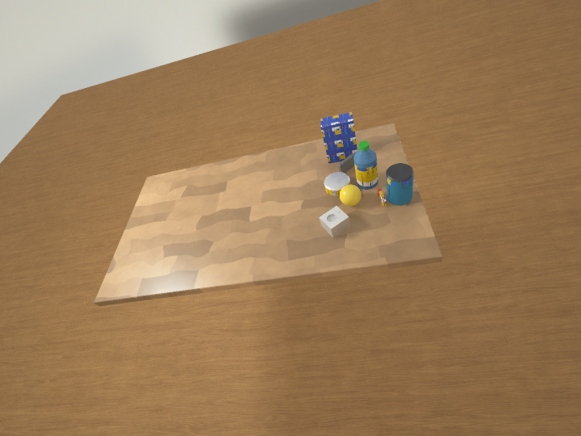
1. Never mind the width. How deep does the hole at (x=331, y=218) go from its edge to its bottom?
0.009 m
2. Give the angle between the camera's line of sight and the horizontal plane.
48°
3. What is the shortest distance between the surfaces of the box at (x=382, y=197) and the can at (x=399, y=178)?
0.010 m
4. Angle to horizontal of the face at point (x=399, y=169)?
0°
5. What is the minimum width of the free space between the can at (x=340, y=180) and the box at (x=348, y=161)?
0.012 m
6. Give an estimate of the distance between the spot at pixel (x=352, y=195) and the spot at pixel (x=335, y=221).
0.100 m
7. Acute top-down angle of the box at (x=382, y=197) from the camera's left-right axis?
84°
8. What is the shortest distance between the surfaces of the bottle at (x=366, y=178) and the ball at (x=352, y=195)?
0.031 m
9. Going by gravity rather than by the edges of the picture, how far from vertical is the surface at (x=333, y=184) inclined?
89°
